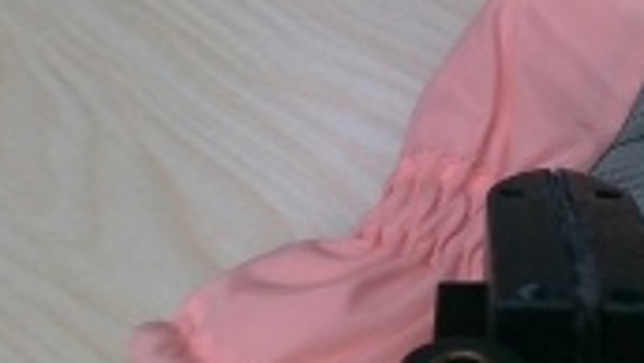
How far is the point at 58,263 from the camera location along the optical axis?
0.201 meters

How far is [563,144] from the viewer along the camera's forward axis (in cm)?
15.6

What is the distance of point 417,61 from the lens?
20.7cm

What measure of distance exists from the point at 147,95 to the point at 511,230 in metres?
0.148

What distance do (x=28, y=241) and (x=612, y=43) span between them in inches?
5.57

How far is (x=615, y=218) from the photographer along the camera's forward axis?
0.093 metres

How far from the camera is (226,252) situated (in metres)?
0.193

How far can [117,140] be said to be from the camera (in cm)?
21.6

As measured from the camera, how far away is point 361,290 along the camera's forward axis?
142 mm

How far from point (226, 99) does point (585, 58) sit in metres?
0.096

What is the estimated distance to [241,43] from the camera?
22.3 centimetres

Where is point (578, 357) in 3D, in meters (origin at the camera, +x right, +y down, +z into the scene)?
(0.025, 0.017, 0.076)

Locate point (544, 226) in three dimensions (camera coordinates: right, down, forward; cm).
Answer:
(2.6, 0.5, 9.2)

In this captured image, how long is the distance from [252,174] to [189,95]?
3.1cm

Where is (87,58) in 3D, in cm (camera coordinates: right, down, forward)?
(-6.1, -3.3, 23.2)

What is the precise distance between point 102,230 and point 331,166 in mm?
55

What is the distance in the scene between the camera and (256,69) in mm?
218
